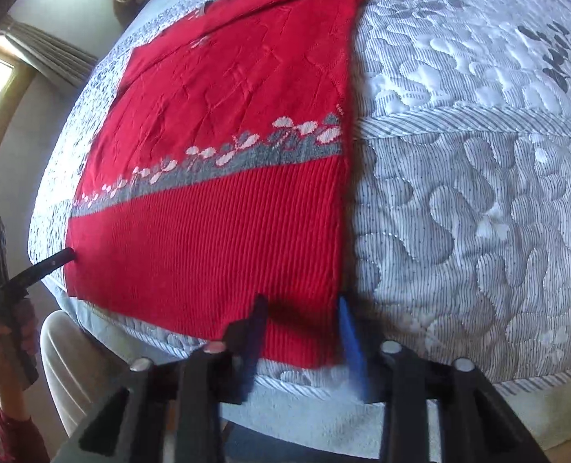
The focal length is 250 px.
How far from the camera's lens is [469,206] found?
3.93 inches

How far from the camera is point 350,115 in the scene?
13.0 cm

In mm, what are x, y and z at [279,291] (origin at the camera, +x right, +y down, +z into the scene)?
(-3, 31, 127)

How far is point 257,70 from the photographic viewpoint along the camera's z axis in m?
0.180

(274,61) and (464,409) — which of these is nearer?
(464,409)

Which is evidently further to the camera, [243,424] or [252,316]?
[243,424]

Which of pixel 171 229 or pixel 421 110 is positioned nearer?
pixel 421 110

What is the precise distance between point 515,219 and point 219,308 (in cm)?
17.4

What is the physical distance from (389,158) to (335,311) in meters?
0.082

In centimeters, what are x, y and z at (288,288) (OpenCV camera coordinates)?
(0.2, 2.9, 12.5)

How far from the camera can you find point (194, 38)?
27.4 cm

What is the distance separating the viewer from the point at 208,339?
147 mm

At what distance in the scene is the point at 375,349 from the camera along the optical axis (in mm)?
73

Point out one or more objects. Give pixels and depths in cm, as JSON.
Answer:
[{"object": "sweater", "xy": [228, 96], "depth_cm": 18.3}]

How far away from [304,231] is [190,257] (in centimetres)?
8.1

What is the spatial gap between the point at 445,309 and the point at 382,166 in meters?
0.079

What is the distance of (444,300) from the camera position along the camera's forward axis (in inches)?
3.82

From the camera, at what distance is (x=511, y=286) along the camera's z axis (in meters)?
0.083
